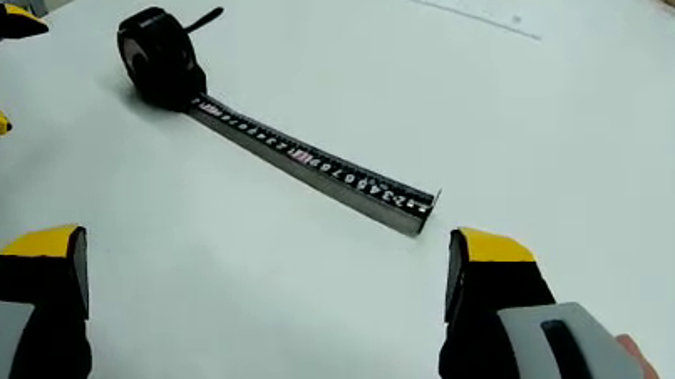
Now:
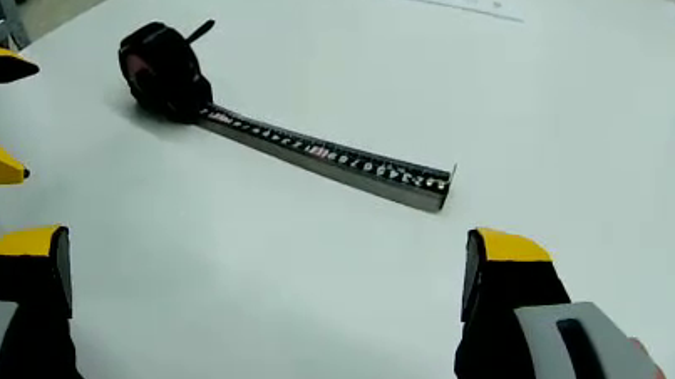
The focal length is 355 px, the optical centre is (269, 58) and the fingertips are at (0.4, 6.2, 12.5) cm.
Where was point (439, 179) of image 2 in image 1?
[421, 201]
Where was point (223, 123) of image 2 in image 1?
[212, 115]
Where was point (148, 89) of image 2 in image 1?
[141, 74]
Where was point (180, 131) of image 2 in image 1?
[169, 118]
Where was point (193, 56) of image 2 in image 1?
[189, 44]
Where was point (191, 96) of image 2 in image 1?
[184, 85]
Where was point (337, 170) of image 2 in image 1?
[319, 178]
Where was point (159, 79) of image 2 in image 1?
[152, 65]
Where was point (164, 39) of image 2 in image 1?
[161, 25]
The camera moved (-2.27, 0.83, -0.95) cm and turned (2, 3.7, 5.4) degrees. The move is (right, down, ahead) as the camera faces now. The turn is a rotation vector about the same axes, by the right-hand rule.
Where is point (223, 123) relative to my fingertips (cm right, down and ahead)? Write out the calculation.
In image 1: (212, 115)
Lens distortion: small
Without the rotation = (212, 115) rotated by (-2, -3.7, -5.4) degrees = (194, 135)
Shift in x = 194 - 223 = -29 px
Pixels from centre = 194 - 269 = -75 px
Depth = (focal length * move right - pixels from centre * move ahead) / shift = (355 * (-2.27) - (-75) * (-0.95)) / (-29) = (-805.85 - 71.25) / (-29) = -877.1 / (-29) = 30.2 cm
Right of the camera = (x - centre x) * depth / focal length = (223 - 269) * 30.2 / 355 = -3.9 cm
Down from the camera = (y - centre y) * depth / focal length = (123 - 58) * 30.2 / 355 = 5.5 cm
Offset = (right, down, depth) - fingertips = (-3.9, 5.5, 30.2) - (0.4, 6.2, 12.5) = (-4.3, -0.7, 17.7) cm
Between the fingers? no
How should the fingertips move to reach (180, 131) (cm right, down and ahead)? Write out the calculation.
In image 1: (169, 118)
Lens distortion: small
Without the rotation = (169, 118) rotated by (-2, -3.7, -5.4) degrees = (150, 143)
Shift in x = 150 - 180 = -30 px
Pixels from centre = 150 - 269 = -119 px
Depth = (focal length * move right - pixels from centre * move ahead) / shift = (355 * (-2.27) - (-119) * (-0.95)) / (-30) = (-805.85 - 113.05) / (-30) = -918.9 / (-30) = 30.6 cm
Right of the camera: about -8.0 cm
Down from the camera: about 6.5 cm
Offset = (right, down, depth) - fingertips = (-8.0, 6.5, 30.6) - (0.4, 6.2, 12.5) = (-8.4, 0.3, 18.1) cm
Between the fingers? no
